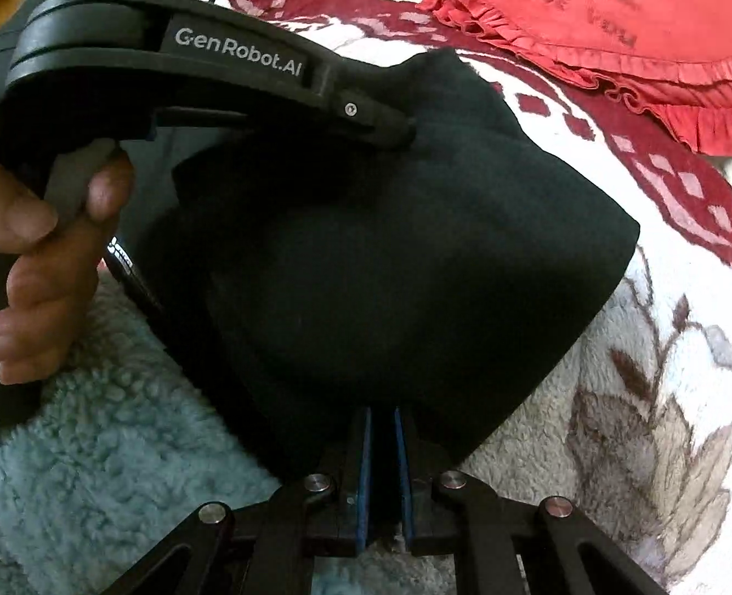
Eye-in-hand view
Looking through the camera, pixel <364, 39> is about 21.7 cm away.
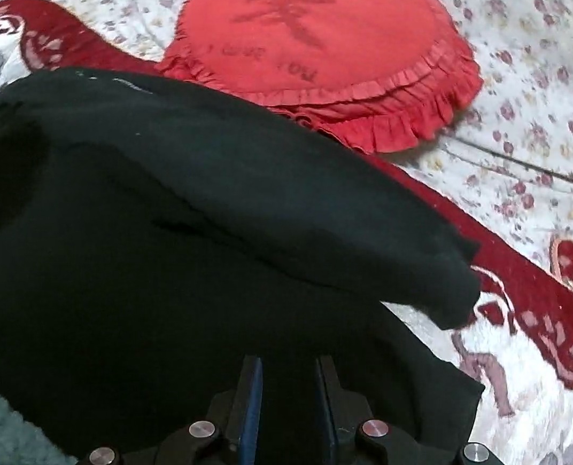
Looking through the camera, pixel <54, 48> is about 37.3 cm away.
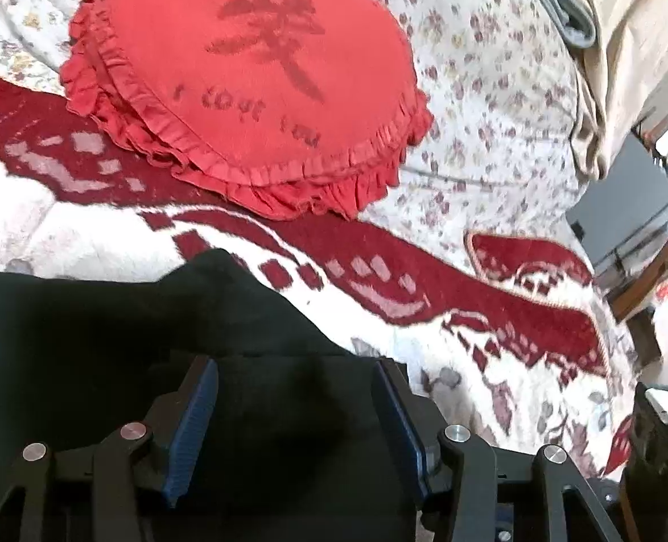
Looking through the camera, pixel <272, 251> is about 24.2 cm away.
